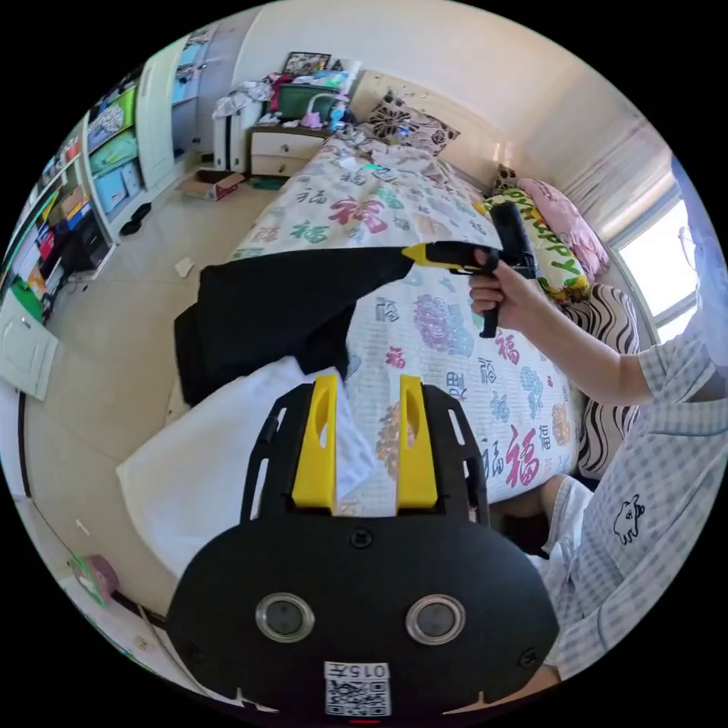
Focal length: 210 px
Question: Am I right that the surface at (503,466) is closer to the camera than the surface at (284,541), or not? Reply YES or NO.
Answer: NO

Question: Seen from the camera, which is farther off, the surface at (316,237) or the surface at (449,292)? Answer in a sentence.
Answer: Given the surface at (316,237) and the surface at (449,292), the farther one from the lens is the surface at (449,292).

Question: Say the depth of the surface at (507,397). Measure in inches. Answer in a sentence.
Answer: From the lens, the surface at (507,397) is about 23.5 inches away.

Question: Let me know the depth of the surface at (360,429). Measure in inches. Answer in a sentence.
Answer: From where the picture was taken, the surface at (360,429) is about 16.7 inches away.

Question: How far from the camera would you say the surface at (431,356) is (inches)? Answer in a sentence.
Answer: Seen from the camera, the surface at (431,356) lies at a depth of 21.0 inches.

